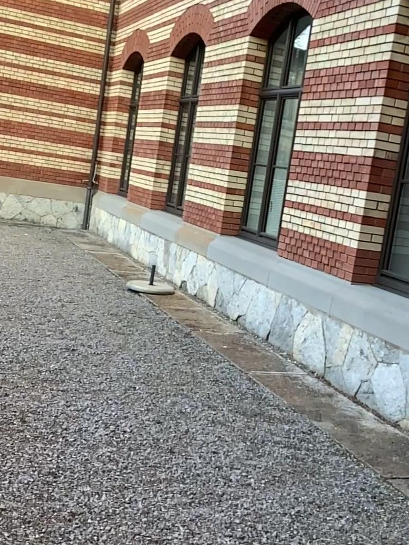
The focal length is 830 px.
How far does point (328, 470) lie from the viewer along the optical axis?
4747 mm

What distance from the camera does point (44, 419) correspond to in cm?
501

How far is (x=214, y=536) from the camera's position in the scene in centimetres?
373

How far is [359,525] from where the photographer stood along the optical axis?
4.03 meters

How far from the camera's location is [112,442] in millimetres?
4780

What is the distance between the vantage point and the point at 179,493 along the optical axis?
4.18 meters
